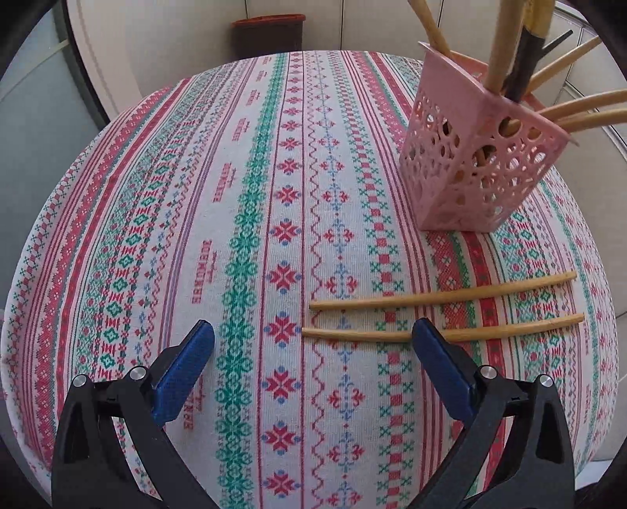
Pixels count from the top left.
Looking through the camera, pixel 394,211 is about 6.0 inches away.
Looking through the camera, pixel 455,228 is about 5.5 inches away.
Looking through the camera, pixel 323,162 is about 6.8 inches away.
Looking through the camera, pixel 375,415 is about 3.8 inches away.
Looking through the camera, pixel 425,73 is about 3.8 inches away.
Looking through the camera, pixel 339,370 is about 4.3 inches away.
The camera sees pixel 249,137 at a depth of 7.4 inches.
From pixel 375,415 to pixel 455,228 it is 4.8 inches.
